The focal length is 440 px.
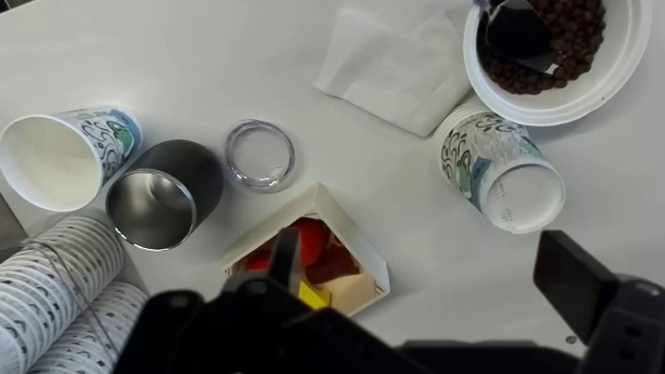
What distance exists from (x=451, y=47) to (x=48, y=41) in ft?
1.329

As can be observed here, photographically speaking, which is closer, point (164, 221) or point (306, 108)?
point (164, 221)

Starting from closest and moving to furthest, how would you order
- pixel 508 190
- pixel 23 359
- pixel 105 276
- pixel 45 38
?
pixel 508 190 < pixel 23 359 < pixel 45 38 < pixel 105 276

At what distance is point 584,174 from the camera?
473mm

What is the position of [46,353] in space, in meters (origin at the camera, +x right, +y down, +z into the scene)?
(-0.285, 0.166, 0.437)

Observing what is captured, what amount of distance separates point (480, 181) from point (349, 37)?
0.642ft

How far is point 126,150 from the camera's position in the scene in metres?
0.435

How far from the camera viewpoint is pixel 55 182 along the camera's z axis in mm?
403

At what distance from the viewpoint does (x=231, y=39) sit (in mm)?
443

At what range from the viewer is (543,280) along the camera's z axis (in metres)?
0.154

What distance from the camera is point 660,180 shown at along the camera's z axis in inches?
18.58

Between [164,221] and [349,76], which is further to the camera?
[349,76]

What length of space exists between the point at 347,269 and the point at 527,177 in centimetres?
24.9

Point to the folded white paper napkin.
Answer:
[396,69]

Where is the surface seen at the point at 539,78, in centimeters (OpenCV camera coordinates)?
(19.9, -10.4, 42.4)

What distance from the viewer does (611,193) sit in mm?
480

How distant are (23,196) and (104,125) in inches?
3.66

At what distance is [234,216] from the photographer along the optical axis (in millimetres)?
512
